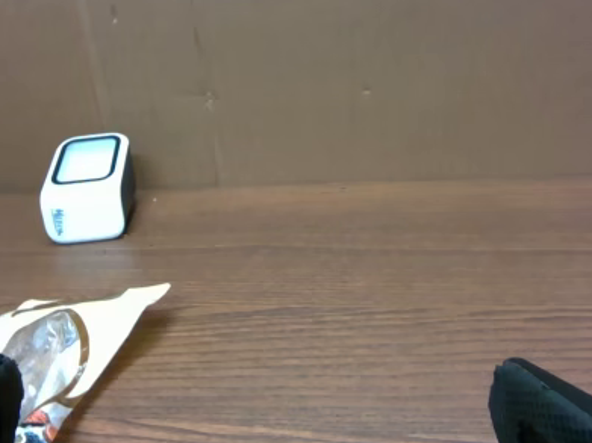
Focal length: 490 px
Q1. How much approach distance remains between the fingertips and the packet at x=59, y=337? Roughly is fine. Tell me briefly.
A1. Approx. 0.19 metres.

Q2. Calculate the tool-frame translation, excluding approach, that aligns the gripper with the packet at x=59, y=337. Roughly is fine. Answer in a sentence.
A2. It's 0.14 metres left and 0.15 metres down.

